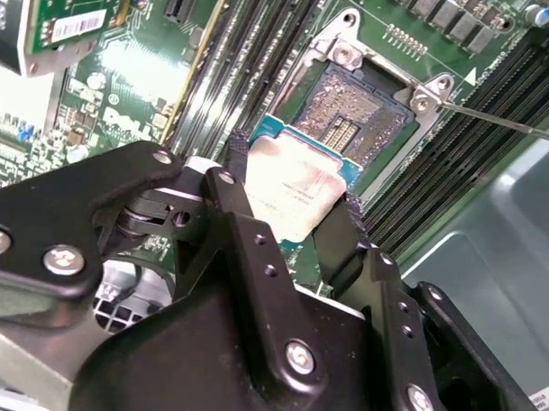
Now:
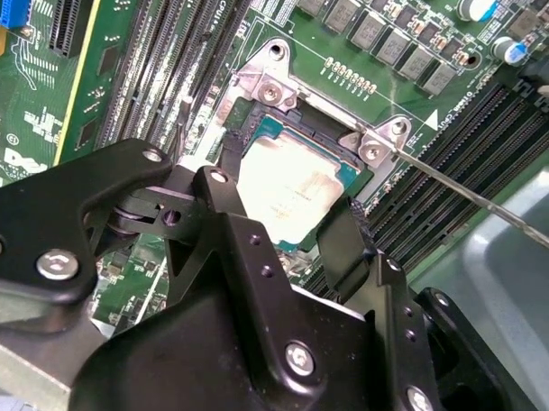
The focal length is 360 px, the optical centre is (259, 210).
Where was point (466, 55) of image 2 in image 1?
[502, 20]
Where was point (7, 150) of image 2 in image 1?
[107, 109]
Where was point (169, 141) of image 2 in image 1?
[252, 98]
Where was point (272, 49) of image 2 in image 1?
[345, 17]
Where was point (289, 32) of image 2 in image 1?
[360, 3]
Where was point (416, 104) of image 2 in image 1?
[458, 63]
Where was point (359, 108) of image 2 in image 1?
[411, 67]
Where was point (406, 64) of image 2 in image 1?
[455, 28]
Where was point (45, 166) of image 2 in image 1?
[138, 123]
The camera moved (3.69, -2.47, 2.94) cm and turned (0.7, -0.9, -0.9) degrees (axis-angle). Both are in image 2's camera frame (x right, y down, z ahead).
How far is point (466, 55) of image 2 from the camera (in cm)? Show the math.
Same point in image 1: (502, 20)
Lens distortion: small
Corrected for the turn = (502, 20) rotated by (-0.7, 0.9, 0.9) degrees = (512, 27)
Shift in x = 512 - 466 = 46 px
Pixels from centre = 512 - 259 = 253 px
Depth = (focal length * move right - pixels from centre * move ahead) / shift = (360 * 3.69 - 253 * 2.94) / 46 = (1328.4 - 743.82) / 46 = 584.58 / 46 = 12.7 cm
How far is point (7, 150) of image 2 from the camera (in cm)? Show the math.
Same point in image 1: (107, 109)
Lens distortion: small
Corrected for the turn = (107, 109) rotated by (-0.7, 0.9, 0.9) degrees = (116, 112)
Shift in x = 116 - 7 = 109 px
Pixels from centre = 116 - 259 = -143 px
Depth = (focal length * move right - pixels from centre * move ahead) / shift = (360 * 3.69 - (-143) * 2.94) / 109 = (1328.4 - (-420.42)) / 109 = 1748.82 / 109 = 16.0 cm
